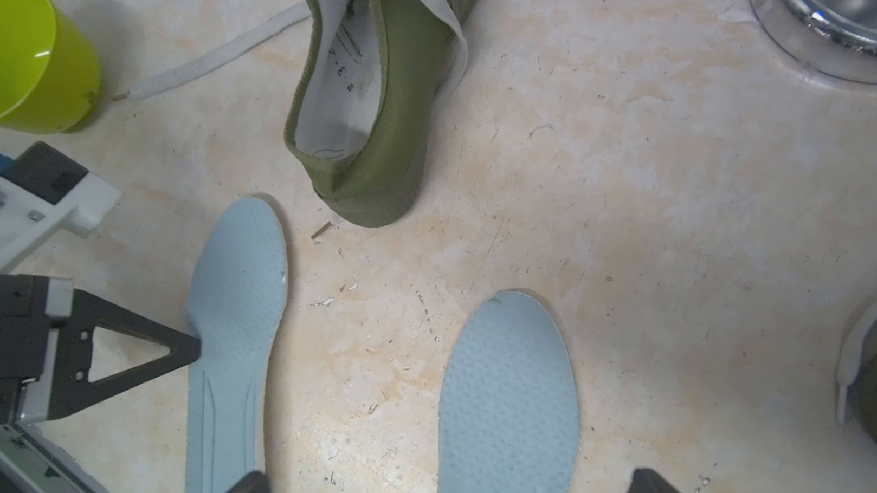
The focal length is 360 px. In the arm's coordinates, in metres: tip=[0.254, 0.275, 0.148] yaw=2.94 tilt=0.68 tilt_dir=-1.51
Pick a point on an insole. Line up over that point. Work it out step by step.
Insole: at (509, 393)
Where the gripper would land: (497, 397)
Offset right in the image ≈ 0.007 m
Offset up in the image ≈ 0.002 m
Image right, in the arm's axes = (cos(yaw), sin(yaw)) = (cos(2.94), sin(2.94)) = (-0.980, 0.200)
Image up, in the arm's axes = (-sin(yaw), cos(yaw)) = (-0.200, -0.980)
Move = offset right × image right + offset up × image up = 0.007 × (-0.980, 0.200) + 0.002 × (-0.200, -0.980) = (-0.007, -0.001) m
Target = tip + move = (0.254, 0.275) + (-0.007, -0.001) = (0.247, 0.274) m
Distance to move = √((-0.007)² + (-0.001)²) = 0.007 m
Lined up before the move (within 0.02 m)? 0.007 < 0.02, so yes
